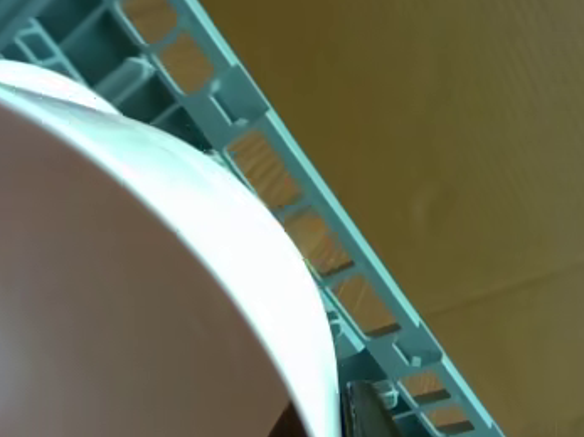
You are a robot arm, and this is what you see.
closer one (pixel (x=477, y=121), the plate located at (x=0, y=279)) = The plate located at (x=0, y=279).
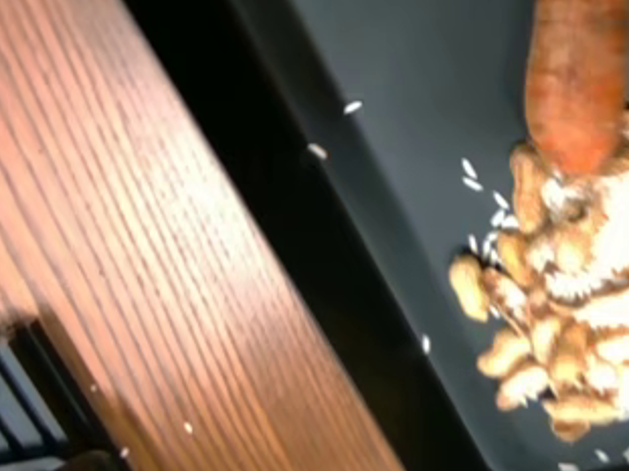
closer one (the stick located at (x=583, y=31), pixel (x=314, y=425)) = The stick located at (x=583, y=31).
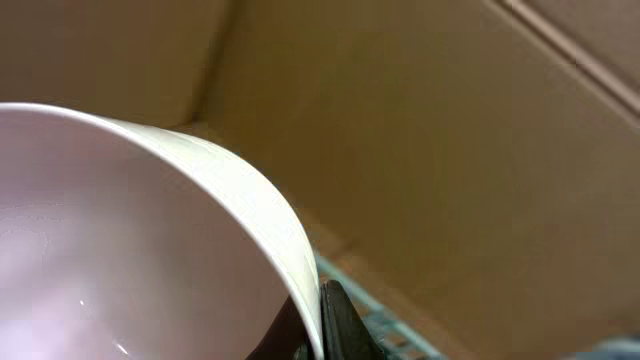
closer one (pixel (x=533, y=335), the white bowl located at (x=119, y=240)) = The white bowl located at (x=119, y=240).
